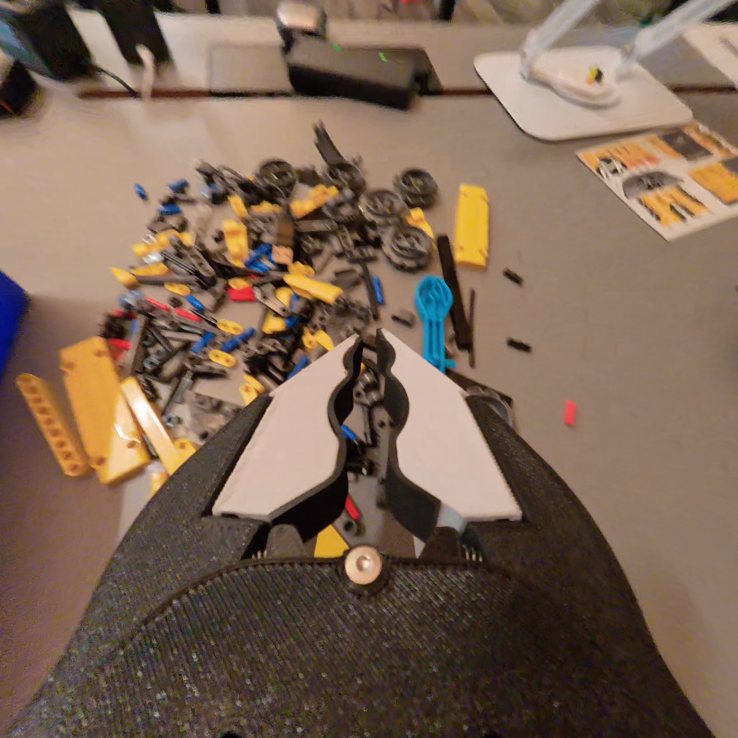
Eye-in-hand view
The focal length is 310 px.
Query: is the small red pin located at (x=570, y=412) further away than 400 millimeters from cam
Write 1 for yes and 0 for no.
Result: 0
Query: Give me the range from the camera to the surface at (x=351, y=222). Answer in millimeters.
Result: 249 millimeters
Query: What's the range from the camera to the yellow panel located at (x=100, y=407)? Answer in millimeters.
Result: 173 millimeters
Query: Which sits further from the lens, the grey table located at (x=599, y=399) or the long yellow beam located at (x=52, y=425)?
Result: the grey table
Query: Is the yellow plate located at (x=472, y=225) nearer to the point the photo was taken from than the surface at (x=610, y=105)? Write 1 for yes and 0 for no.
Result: 1
